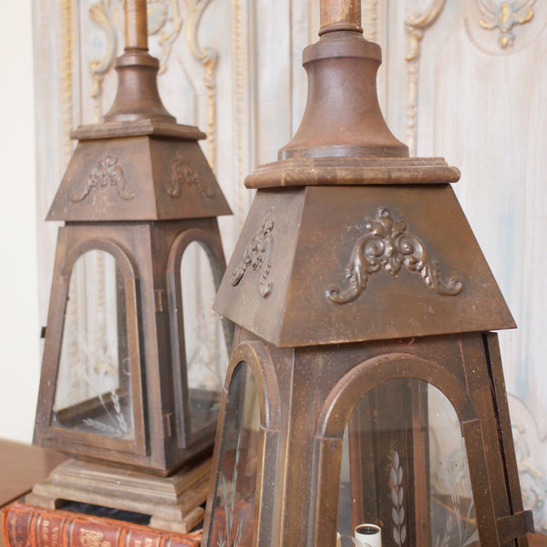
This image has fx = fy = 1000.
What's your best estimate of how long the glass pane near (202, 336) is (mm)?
Looks like 207 mm.
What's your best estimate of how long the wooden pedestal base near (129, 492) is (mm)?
Looks like 184 mm.
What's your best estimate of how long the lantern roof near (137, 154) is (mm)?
Looks like 228 mm.
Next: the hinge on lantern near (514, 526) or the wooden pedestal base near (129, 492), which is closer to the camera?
Going with the hinge on lantern.
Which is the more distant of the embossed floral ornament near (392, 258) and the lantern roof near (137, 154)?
The lantern roof lies farther out.
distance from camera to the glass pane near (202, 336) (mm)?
It's 1133 mm away.
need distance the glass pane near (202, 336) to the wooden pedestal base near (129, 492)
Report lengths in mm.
The distance is about 190 mm.
